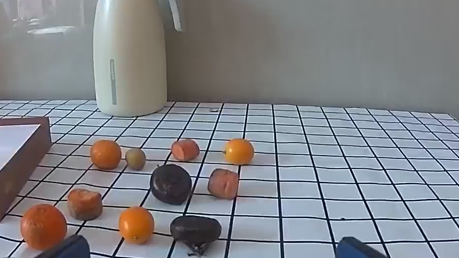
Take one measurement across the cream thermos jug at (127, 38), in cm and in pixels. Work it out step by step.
Real size: about 12.8 cm
Edges: (92, 38), (165, 38)
Size in the image = 165 - 92 = 73 px
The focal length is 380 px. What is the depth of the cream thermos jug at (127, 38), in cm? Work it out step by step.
Depth = focal length * real size / size in the image = 380 * 12.8 / 73 = 66.6 cm
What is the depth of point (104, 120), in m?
0.640
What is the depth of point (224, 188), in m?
0.386
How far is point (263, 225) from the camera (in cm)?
35.1
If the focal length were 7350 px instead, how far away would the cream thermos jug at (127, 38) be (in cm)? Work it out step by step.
Depth = focal length * real size / size in the image = 7350 * 12.8 / 73 = 1288.8 cm
